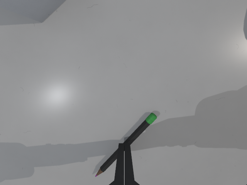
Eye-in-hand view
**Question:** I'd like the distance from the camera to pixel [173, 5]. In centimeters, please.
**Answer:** 13.0 cm

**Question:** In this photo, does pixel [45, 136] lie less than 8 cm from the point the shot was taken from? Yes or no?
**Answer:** no

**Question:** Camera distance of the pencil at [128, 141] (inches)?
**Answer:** 6.5 in

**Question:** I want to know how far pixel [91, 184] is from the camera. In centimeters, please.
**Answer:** 19.7 cm

